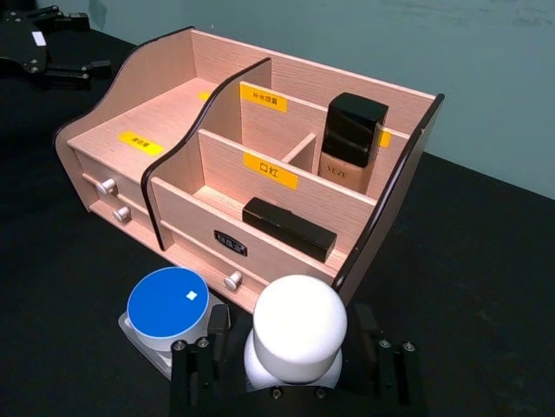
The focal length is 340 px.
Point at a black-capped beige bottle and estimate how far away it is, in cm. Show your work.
Position in the image: (347, 161)
Edge pixels: (324, 135), (378, 147)
Span in the image = √((378 - 324)² + (147 - 135)²) = 55 px
True span ≈ 4.1 cm
Depth = focal length · true span / span in the image = 340 · 4.1 / 55 = 25.3 cm
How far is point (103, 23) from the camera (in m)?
0.738
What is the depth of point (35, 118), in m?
0.486
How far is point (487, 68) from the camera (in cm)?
38.0
